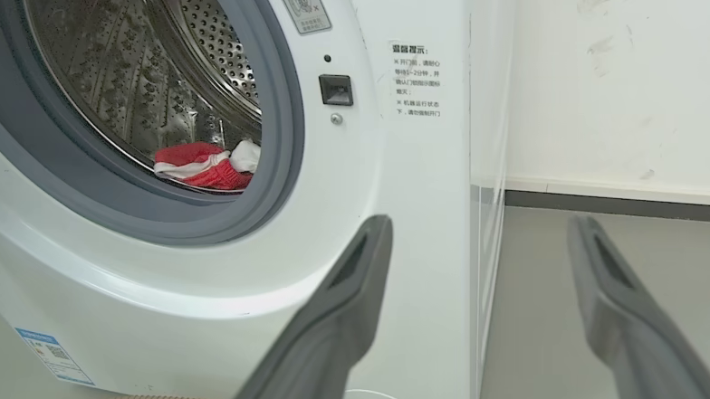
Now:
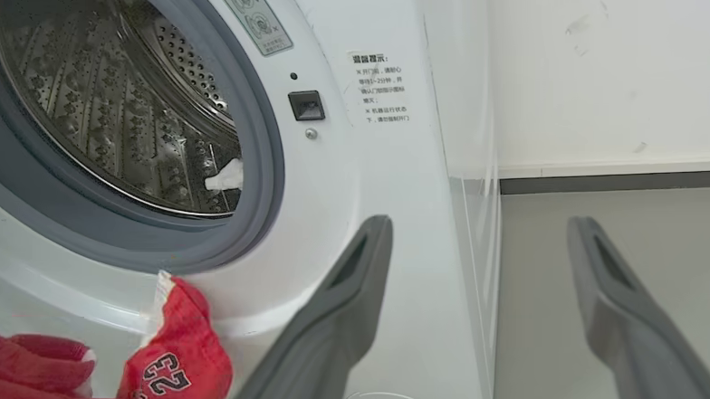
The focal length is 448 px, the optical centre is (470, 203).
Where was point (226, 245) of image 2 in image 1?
[231, 223]
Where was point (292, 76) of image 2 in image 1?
[326, 58]
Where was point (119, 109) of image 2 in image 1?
[135, 73]
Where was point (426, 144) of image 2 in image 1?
[454, 142]
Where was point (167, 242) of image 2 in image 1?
[169, 213]
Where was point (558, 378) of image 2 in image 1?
[545, 396]
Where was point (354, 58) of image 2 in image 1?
[394, 47]
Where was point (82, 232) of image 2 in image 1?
[85, 192]
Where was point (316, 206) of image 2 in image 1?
[330, 193]
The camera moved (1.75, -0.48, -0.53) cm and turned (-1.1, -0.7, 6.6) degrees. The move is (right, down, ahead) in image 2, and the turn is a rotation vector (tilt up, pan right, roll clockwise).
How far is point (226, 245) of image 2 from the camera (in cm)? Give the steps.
Match in image 1: (231, 223)
Lens distortion: small
Corrected for the turn = (231, 223) rotated by (1.1, 0.7, -6.6) degrees = (242, 241)
Parallax in x = 242 - 226 = 16 px
Pixels from centre = 242 - 470 = -228 px
Depth = (focal length × move right - pixels from centre × move ahead) / parallax = (448 × 1.75 - (-228) × (-0.53)) / 16 = (784 - 120.84) / 16 = 663.16 / 16 = 41.4 cm
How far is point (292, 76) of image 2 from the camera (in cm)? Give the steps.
Match in image 1: (326, 58)
Lens distortion: small
Corrected for the turn = (326, 58) rotated by (1.1, 0.7, -6.6) degrees = (315, 66)
Parallax in x = 315 - 292 = 23 px
Pixels from centre = 315 - 470 = -155 px
Depth = (focal length × move right - pixels from centre × move ahead) / parallax = (448 × 1.75 - (-155) × (-0.53)) / 23 = (784 - 82.15) / 23 = 701.85 / 23 = 30.5 cm
